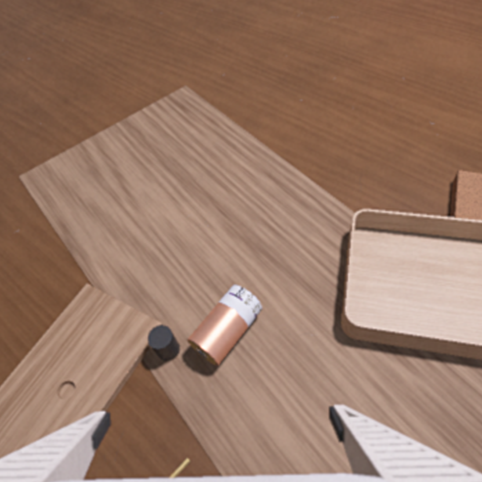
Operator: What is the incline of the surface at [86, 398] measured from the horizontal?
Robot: Around 0 deg
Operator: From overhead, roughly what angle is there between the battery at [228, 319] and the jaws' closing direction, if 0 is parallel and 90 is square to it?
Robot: Around 51 deg
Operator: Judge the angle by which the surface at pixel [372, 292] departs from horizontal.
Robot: Around 0 deg
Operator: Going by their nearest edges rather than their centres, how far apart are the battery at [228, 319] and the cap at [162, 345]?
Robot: Around 1 cm
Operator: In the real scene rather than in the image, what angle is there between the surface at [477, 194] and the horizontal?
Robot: Around 0 deg
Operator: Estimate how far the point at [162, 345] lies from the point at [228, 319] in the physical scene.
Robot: Around 6 cm
